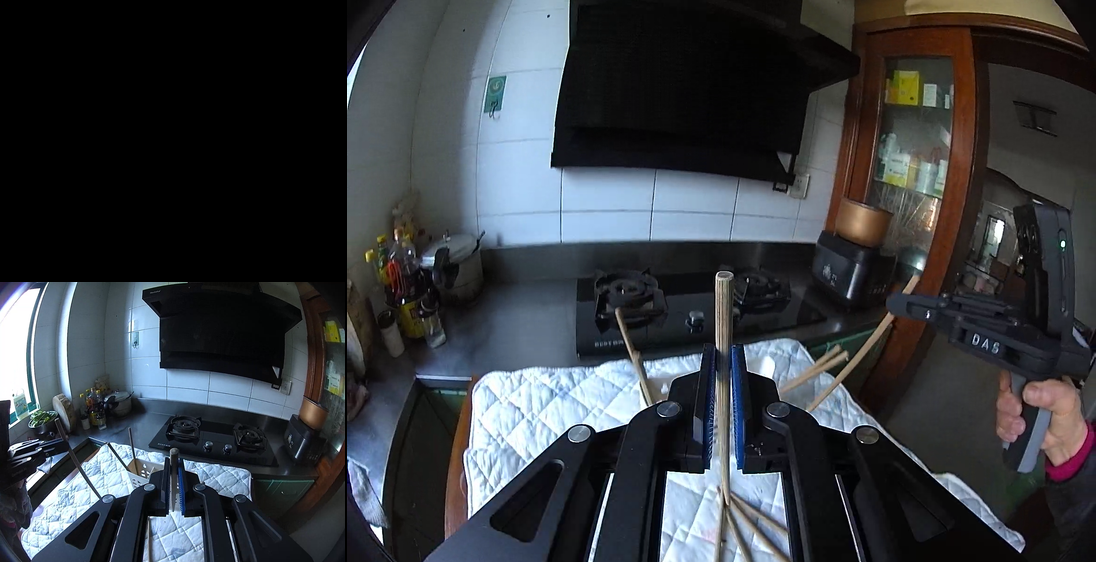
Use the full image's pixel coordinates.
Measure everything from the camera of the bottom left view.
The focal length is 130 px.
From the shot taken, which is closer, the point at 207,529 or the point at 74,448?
the point at 207,529

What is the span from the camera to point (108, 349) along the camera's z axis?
1.00 m

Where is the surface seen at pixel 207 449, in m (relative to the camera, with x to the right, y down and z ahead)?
(0.190, 0.114, 0.688)

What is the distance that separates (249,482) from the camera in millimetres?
445

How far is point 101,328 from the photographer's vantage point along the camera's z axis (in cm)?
85.7

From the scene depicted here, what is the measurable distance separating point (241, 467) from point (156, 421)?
0.67m

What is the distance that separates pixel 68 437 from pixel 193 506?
998 millimetres

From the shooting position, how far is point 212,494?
2.83 inches

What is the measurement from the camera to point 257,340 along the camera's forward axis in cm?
57.5

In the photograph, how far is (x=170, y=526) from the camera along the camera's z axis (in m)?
0.32

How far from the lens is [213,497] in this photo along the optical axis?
0.07 metres

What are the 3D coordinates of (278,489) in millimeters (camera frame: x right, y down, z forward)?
(601, 345, 507)

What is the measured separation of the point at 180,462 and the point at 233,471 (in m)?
0.49

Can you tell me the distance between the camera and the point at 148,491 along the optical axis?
0.240 ft

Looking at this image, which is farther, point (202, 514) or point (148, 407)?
point (148, 407)

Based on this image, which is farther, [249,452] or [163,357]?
[163,357]

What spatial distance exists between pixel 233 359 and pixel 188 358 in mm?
305
